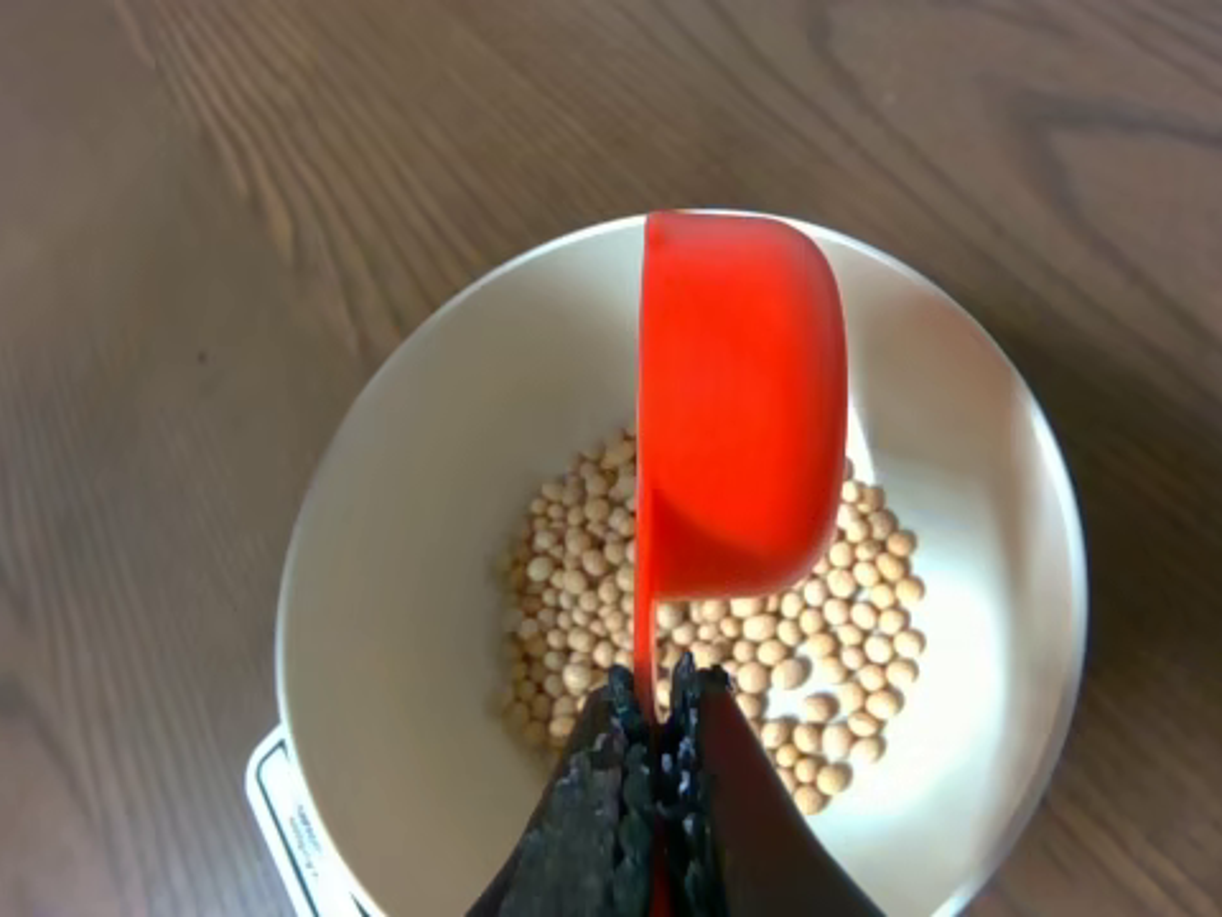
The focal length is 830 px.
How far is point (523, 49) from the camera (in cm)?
39.9
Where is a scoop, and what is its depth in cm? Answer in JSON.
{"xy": [742, 347], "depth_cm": 10.2}
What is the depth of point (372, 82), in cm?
42.5
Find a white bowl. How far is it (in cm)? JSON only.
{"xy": [505, 385], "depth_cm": 22.2}
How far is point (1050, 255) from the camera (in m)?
0.275
